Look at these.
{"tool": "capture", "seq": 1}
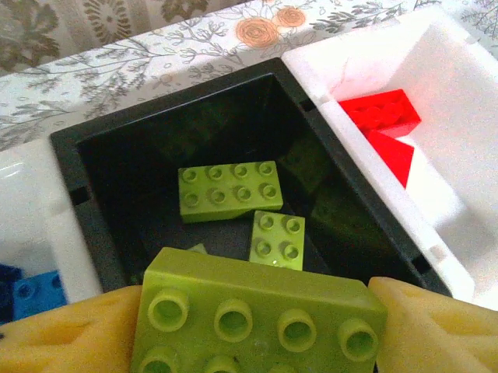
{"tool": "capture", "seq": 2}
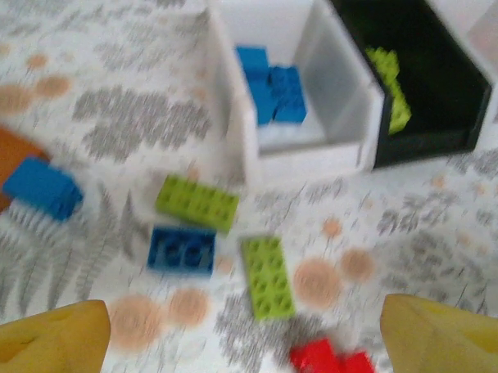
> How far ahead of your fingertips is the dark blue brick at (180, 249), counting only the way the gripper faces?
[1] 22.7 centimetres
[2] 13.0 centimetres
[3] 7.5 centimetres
2
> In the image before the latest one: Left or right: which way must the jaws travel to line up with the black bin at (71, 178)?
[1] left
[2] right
1
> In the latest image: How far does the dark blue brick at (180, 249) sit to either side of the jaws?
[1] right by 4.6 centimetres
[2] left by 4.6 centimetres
2
